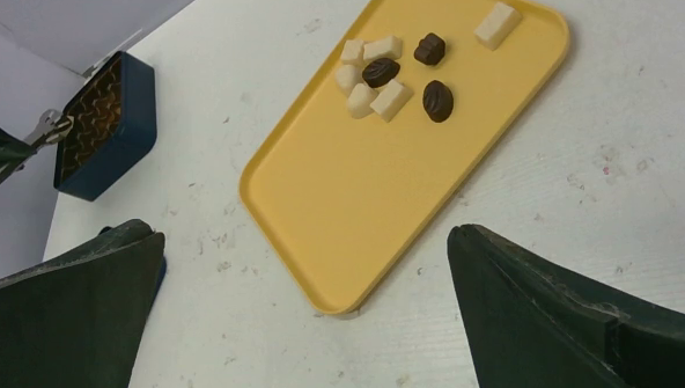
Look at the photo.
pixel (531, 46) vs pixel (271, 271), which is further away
pixel (271, 271)
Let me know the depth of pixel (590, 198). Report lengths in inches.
13.4
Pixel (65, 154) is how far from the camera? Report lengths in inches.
30.7
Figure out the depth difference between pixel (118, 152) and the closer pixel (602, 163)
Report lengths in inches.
14.2
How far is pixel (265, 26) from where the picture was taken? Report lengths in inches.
25.5
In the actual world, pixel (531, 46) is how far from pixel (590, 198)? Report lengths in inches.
5.2
